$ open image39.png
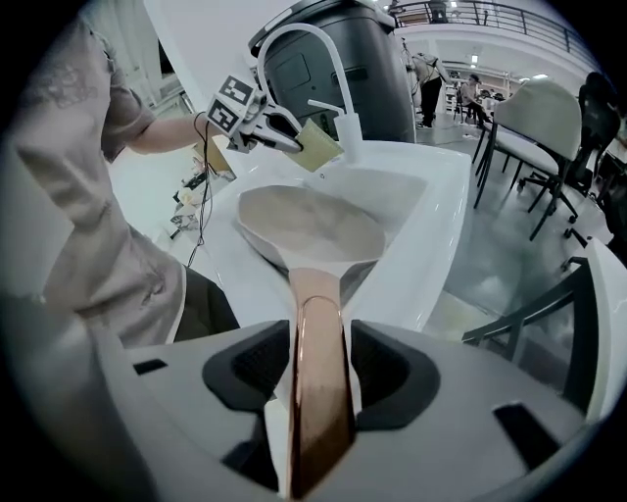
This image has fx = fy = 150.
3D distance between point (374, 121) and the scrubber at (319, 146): 35.8 centimeters
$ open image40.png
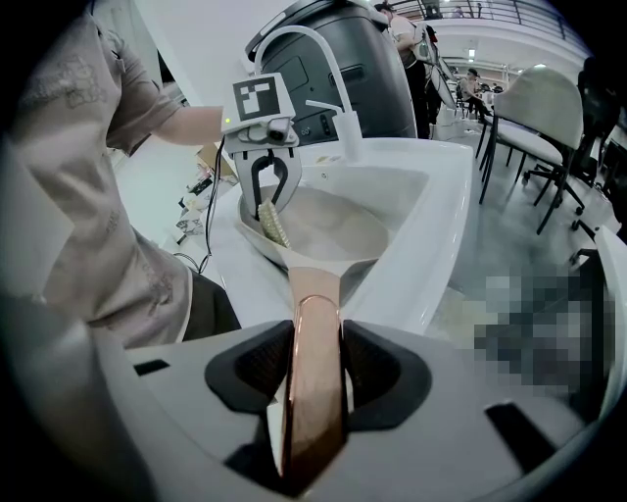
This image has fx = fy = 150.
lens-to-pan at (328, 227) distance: 38.5 centimeters
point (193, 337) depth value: 21.0 centimeters
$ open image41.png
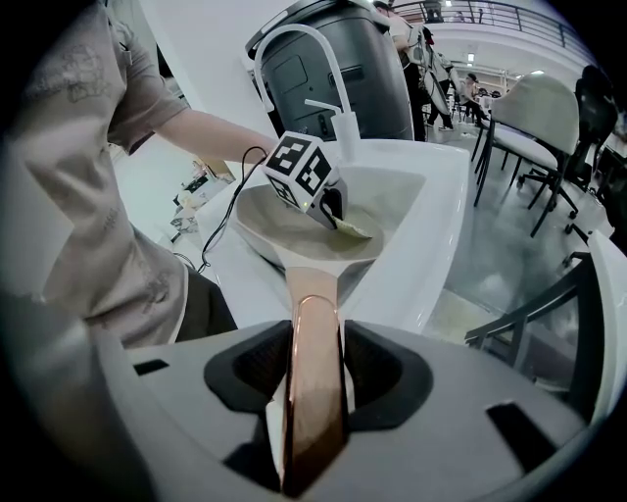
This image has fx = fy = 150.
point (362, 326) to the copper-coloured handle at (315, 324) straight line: 3.4 centimeters
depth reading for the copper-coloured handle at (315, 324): 10.2 centimeters
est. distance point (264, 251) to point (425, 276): 18.9 centimeters
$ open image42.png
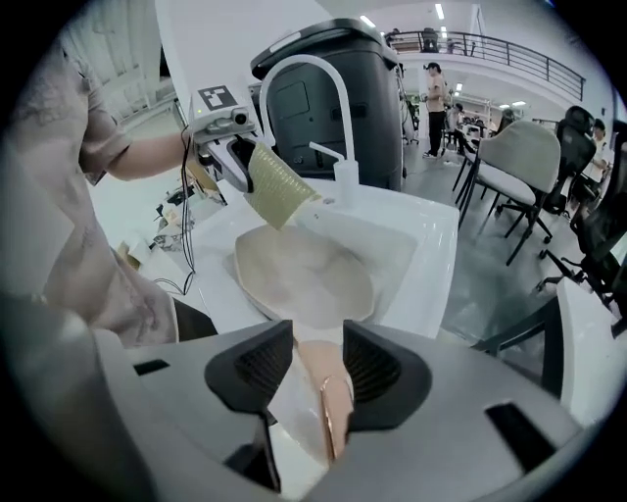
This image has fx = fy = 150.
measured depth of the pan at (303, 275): 38.4 centimeters
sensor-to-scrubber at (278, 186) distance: 16.0 centimeters
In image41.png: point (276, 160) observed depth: 16.8 centimeters
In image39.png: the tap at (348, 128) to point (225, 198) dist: 42.8 centimeters
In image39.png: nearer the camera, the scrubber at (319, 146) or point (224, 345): point (224, 345)
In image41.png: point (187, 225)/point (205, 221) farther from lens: point (187, 225)
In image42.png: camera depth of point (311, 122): 45.8 centimeters
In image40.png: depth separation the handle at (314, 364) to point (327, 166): 27.8 centimeters
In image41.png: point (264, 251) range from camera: 19.7 centimeters
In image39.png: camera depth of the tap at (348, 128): 25.8 centimeters
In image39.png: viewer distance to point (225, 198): 44.7 centimeters
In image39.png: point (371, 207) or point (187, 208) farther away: point (187, 208)
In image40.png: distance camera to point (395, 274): 12.7 centimeters
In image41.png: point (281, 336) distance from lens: 8.8 centimeters
